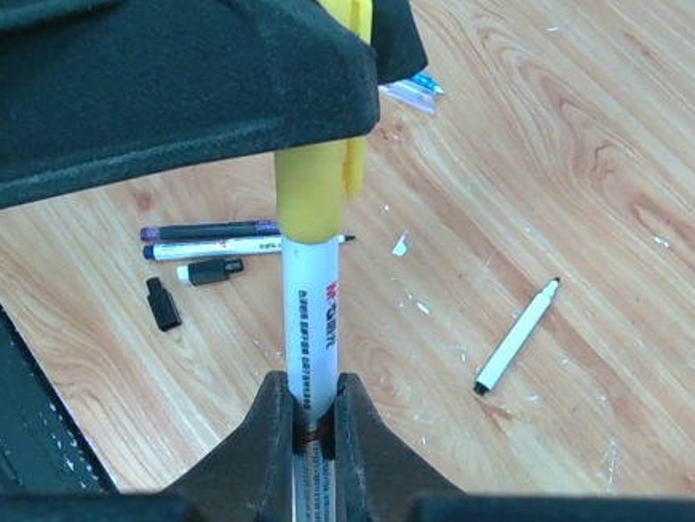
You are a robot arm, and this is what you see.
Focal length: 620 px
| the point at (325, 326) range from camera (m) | 0.12 |
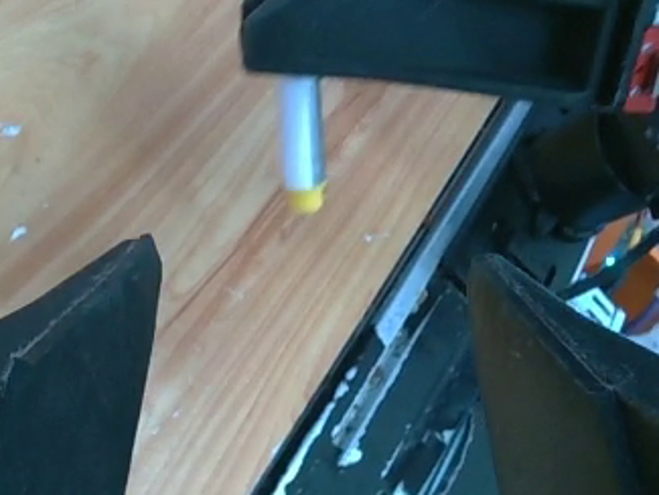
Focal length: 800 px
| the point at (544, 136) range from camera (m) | 0.44 |
